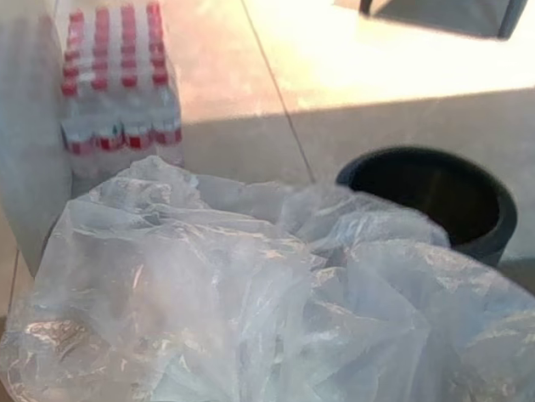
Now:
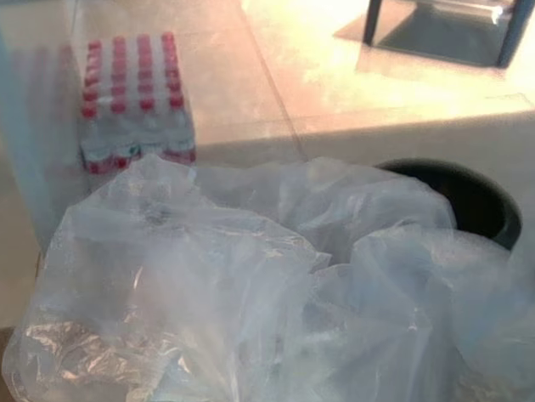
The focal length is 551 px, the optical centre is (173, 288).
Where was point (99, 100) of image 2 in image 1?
[80, 77]
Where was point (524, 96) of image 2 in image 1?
[525, 71]
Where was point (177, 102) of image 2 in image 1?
[162, 79]
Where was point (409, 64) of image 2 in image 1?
[408, 34]
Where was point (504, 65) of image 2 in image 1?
[505, 35]
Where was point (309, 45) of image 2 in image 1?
[304, 15]
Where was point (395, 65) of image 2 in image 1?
[393, 36]
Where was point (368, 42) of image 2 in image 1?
[365, 11]
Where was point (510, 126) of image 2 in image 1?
[510, 102]
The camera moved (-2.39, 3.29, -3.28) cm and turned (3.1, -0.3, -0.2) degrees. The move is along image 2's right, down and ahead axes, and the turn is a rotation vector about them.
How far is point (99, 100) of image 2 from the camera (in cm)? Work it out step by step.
Match in image 1: (80, 77)
Lens distortion: small
Corrected for the turn = (80, 77) rotated by (-3.1, 0.3, 0.2) degrees = (85, 110)
Parallax in x = 85 - 99 = -14 px
Pixels from centre = 85 - 173 = -88 px
Depth = (focal length * move right - pixels from centre * move ahead) / parallax = (551 * (-2.39) - (-88) * (-3.28)) / (-14) = (-1316.89 - 288.64) / (-14) = -1605.53 / (-14) = 114.7 cm
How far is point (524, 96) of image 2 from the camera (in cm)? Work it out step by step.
Match in image 1: (525, 71)
Lens distortion: small
Corrected for the turn = (525, 71) rotated by (-3.1, 0.3, 0.2) degrees = (523, 105)
Parallax in y = 105 - 96 = 9 px, too small to triangulate
Estimated depth ≈ 142.9 cm
